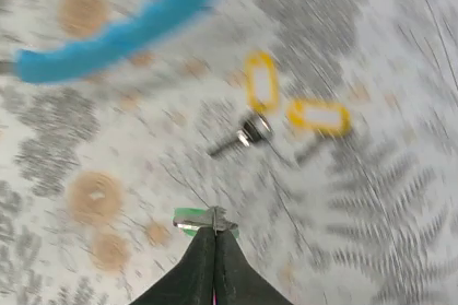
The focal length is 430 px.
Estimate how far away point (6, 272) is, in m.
0.316
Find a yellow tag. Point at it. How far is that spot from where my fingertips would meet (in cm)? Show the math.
Where the fingertips would meet: at (216, 240), depth ≈ 14.9 cm
Yellow tag: at (261, 74), depth ≈ 33.5 cm
Ahead = object depth − fingertip depth = 33.5 − 14.9 = 18.6 cm
Right of the fingertips ≈ 3.5 cm
Down from the fingertips ≈ -10.6 cm
Total distance = √(ahead² + right² + down²) = √(18.6² + 3.5² + (-10.6)²) = 21.7 cm
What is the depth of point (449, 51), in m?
0.344
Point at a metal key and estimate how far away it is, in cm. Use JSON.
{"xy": [256, 131], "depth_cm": 33.2}
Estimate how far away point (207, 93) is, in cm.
33.3
